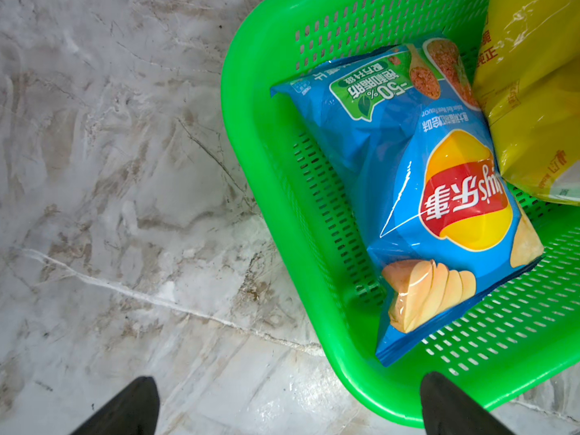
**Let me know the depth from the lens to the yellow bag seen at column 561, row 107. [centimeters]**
17.0 cm

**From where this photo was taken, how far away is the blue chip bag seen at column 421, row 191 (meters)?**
0.172 m

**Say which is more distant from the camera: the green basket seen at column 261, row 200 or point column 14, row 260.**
point column 14, row 260

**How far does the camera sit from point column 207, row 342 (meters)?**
0.241 m

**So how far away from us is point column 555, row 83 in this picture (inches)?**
6.8 in

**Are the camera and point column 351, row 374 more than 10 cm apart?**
yes

